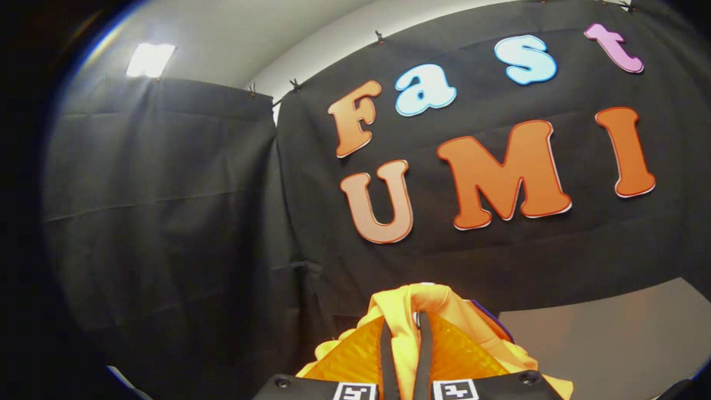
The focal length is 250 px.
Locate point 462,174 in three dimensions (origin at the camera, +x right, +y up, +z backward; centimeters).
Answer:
(35.1, 10.1, -78.1)

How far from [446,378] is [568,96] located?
35.79 inches

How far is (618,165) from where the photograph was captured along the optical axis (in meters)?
0.43

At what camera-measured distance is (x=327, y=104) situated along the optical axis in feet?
4.11

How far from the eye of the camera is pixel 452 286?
81.1cm

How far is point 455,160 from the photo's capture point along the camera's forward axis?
0.79 metres

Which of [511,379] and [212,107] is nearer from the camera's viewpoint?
[511,379]

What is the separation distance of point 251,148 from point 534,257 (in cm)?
134.3

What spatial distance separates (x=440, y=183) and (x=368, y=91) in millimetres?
607

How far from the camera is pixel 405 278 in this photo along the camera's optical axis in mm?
945

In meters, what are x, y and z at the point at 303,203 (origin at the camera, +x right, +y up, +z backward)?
(-0.263, -0.020, -1.241)

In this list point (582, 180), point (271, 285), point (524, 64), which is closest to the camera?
point (582, 180)

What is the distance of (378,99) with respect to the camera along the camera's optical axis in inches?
40.39

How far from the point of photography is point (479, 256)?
0.75 meters

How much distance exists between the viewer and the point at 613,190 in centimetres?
44.3

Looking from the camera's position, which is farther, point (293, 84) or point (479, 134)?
point (293, 84)

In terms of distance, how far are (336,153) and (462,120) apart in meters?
0.61

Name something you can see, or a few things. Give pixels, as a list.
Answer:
- orange-yellow garment (438, 299)
